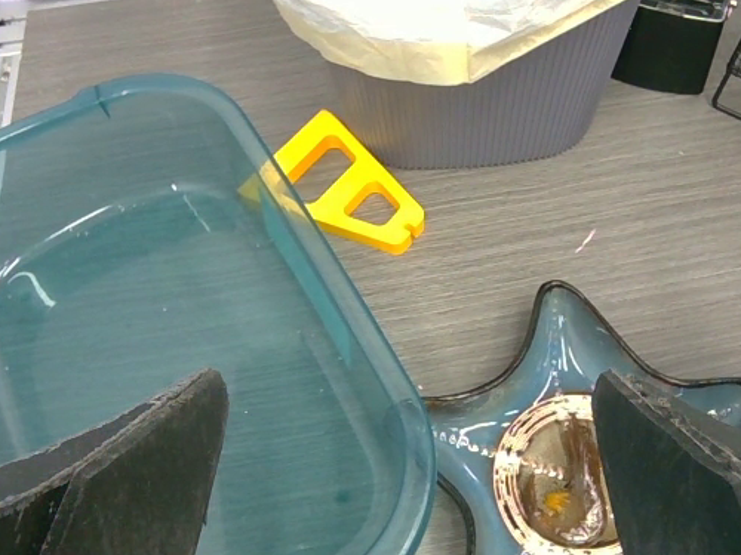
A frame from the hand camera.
If the ribbed grey bin seen at (x=503, y=119) were pushed to the right in the image, would it end up nearer the photo's centre?
Answer: no
Which way should the camera pan to bring the ribbed grey bin seen at (x=503, y=119) to the middle of the frame: left or right?
Answer: right
In which direction, right or left, would the translucent teal tub seen at (x=67, y=270) travel across the frame if it were brought toward the middle?
Answer: right
